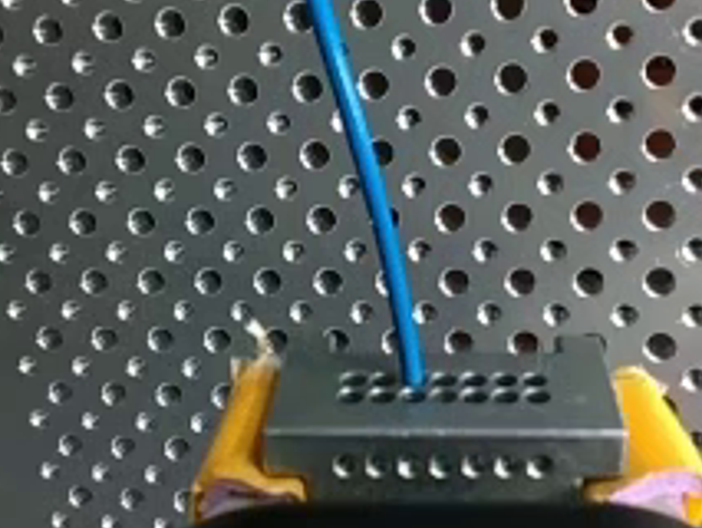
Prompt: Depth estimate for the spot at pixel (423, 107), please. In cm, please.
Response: It's 28.4 centimetres away.

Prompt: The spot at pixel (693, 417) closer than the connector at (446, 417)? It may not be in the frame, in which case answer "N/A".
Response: no

